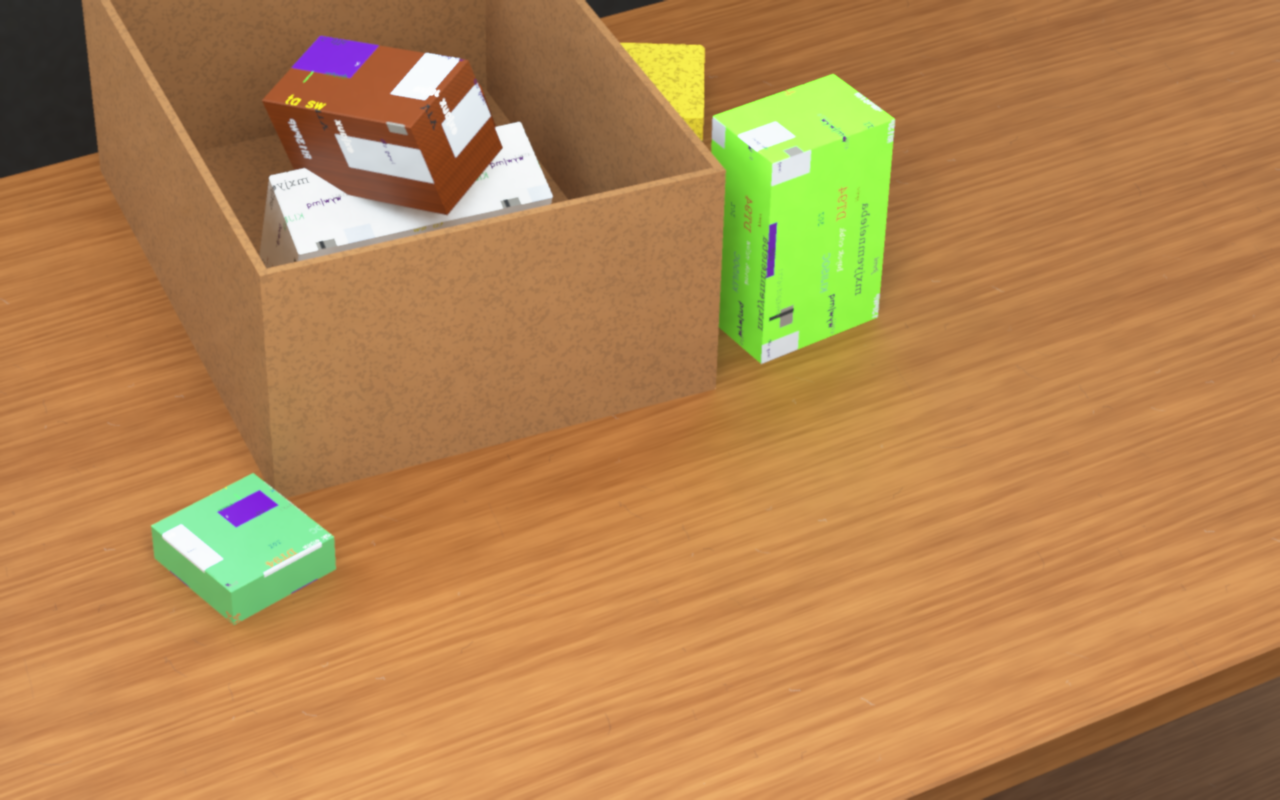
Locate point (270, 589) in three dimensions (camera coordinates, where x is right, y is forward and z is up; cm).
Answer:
(-21.8, 173.2, -11.2)

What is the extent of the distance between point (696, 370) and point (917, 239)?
242mm

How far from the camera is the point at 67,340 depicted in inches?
76.50

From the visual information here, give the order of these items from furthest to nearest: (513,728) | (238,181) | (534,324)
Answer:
1. (238,181)
2. (534,324)
3. (513,728)

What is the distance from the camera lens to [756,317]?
75.68 inches

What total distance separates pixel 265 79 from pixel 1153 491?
710 millimetres

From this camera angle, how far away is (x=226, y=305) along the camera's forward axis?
1817mm

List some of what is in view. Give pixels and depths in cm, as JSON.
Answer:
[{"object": "box", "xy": [385, 123], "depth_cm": 181.3}]

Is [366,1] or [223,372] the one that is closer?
[223,372]

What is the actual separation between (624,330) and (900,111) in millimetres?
429

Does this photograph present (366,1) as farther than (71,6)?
No

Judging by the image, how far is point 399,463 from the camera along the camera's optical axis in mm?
1841

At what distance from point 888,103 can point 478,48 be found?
30.9 centimetres

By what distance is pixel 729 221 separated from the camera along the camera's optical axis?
191.0 cm

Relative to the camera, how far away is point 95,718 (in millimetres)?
1662

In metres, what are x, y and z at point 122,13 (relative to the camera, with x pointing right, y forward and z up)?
(-0.358, 2.032, 0.267)

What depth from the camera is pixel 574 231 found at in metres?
1.791

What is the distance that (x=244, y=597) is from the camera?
172.0cm
